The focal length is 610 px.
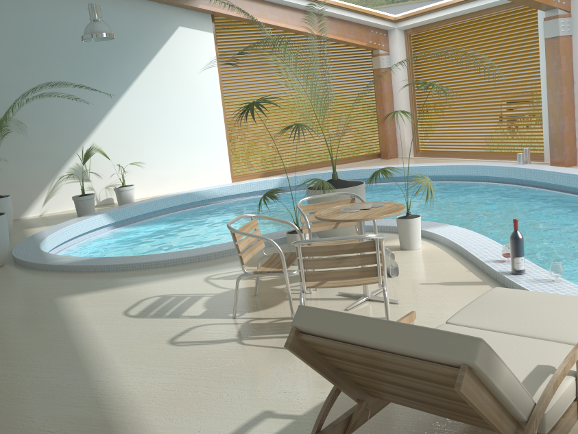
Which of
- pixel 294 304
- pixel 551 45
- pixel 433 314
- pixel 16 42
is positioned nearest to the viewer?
pixel 433 314

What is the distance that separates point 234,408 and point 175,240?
617 centimetres

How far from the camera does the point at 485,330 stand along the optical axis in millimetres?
2919

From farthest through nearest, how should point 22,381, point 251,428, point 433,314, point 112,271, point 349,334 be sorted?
point 112,271 → point 433,314 → point 22,381 → point 251,428 → point 349,334

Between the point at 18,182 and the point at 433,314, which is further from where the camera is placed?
the point at 18,182

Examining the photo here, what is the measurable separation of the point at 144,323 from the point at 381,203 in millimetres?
2123

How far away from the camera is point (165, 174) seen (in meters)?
12.7

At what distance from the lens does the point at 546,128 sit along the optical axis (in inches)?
433

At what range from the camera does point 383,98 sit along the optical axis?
47.9ft

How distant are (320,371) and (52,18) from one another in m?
11.1

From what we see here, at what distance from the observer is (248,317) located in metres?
4.73

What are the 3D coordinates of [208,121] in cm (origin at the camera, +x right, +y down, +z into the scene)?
(-174, -207, 1300)

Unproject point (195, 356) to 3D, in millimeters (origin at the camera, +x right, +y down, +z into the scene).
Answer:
(-623, 932, 4067)

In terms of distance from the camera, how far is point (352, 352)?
6.68 feet

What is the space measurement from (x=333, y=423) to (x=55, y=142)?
1059 centimetres

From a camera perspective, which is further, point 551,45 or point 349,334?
point 551,45

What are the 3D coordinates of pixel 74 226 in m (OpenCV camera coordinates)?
(-3.47, 0.16, 9.75)

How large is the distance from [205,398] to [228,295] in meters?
1.89

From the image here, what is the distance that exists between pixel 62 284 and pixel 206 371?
3.10 m

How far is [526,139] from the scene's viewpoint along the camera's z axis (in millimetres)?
12046

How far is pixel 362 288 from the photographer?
16.9ft

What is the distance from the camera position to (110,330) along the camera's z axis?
4.75 metres

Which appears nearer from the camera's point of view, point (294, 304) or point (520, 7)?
point (294, 304)
